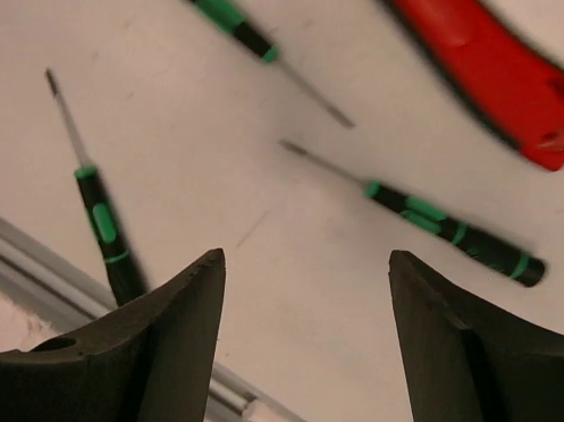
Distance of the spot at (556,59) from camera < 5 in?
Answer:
No.
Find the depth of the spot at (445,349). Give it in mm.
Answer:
That's 88 mm.
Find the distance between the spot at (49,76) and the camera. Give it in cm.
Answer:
The spot at (49,76) sits about 21.9 cm away.
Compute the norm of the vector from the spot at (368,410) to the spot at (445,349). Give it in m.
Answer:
approx 0.213 m
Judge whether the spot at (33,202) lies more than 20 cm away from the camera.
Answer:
Yes.
